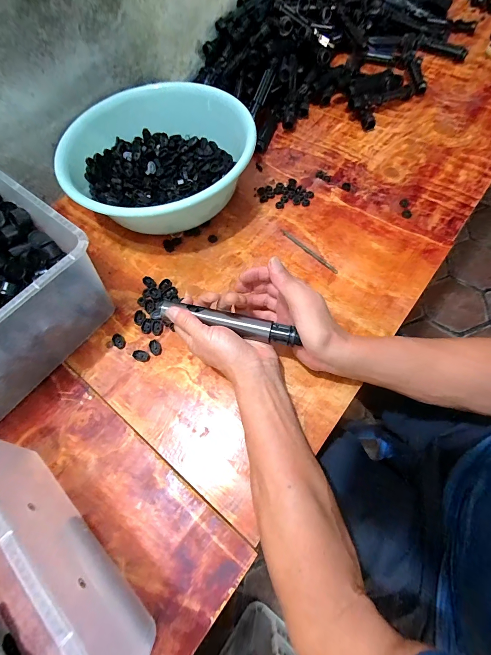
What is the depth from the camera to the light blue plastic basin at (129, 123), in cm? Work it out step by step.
Edge pixels: (53, 159), (251, 159)
True size parallel to the image plane ≈ 33.1 cm
Size in pixels = 251 - 53 = 198 px
Focal length ≈ 300 px
Depth = focal length · true size / size in pixels = 300 · 33.1 / 198 = 50.2 cm
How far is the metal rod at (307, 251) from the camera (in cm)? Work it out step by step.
Edge pixels: (281, 230), (338, 273)
True size parallel to the image plane ≈ 11.1 cm
Size in pixels = √((338 - 281)² + (273 - 230)²) = 71 px
Depth = focal length · true size / size in pixels = 300 · 11.1 / 71 = 46.9 cm
